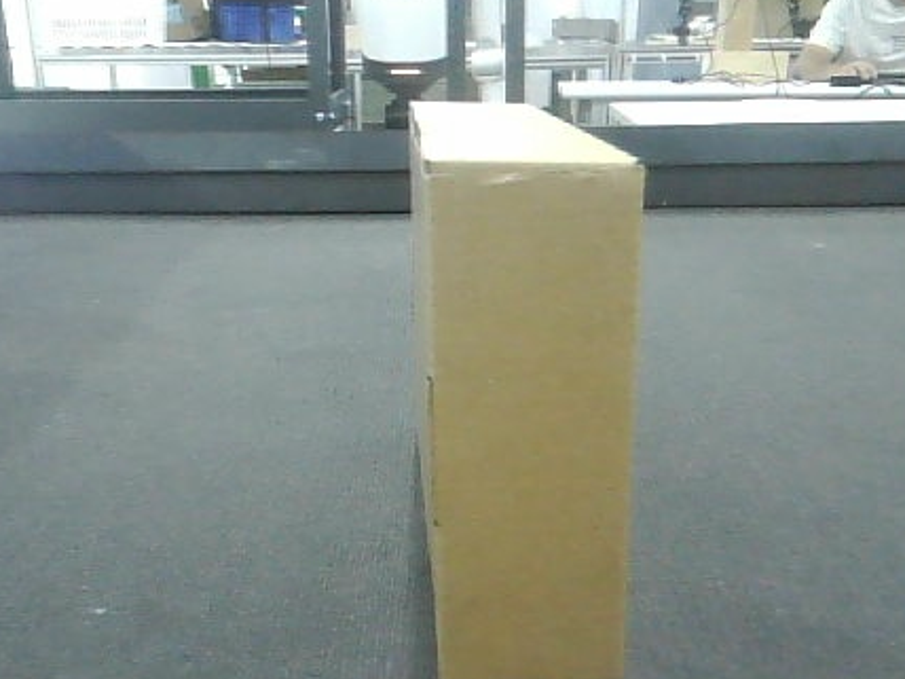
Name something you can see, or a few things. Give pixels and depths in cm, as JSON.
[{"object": "brown cardboard box", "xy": [529, 214], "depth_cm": 25.6}, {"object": "black metal frame post", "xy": [324, 111], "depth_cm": 175.2}, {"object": "dark grey conveyor belt", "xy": [89, 557], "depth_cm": 40.7}]
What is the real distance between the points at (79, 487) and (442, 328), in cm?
26.5
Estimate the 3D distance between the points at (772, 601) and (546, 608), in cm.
11.1
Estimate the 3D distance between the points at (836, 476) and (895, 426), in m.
0.08
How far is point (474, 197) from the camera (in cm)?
25.5
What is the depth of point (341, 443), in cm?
52.2
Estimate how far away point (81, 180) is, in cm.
104.2
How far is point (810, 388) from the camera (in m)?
0.57
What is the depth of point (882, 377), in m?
0.59
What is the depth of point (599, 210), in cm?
25.6
